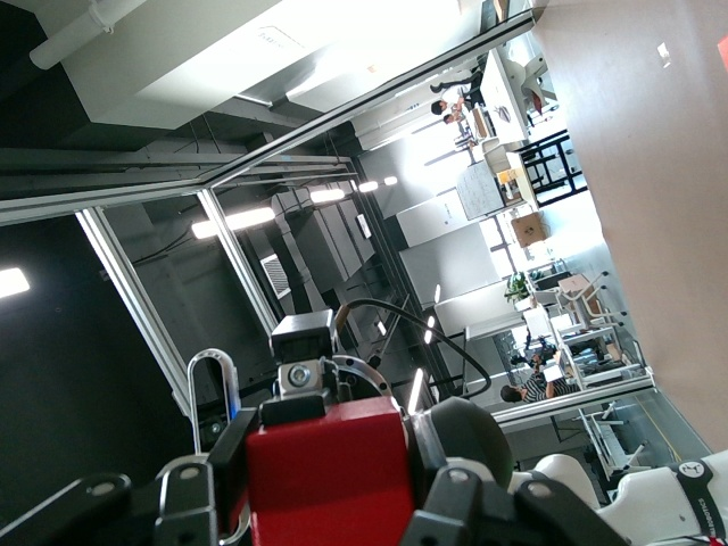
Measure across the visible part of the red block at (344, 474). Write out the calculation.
True size ≈ 4.7 cm
Edge pixels: (250, 483), (408, 469)
Apparent size = √((408 − 250)² + (483 − 469)²) = 159 px
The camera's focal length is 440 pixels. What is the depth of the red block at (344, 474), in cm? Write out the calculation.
Depth = focal length × true size / apparent size = 440 × 4.7 / 159 = 13.0 cm
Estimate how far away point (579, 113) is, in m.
1.093
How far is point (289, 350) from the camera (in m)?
0.168
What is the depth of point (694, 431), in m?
1.125
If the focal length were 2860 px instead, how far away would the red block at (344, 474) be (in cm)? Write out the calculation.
Depth = focal length × true size / apparent size = 2860 × 4.7 / 159 = 84.5 cm
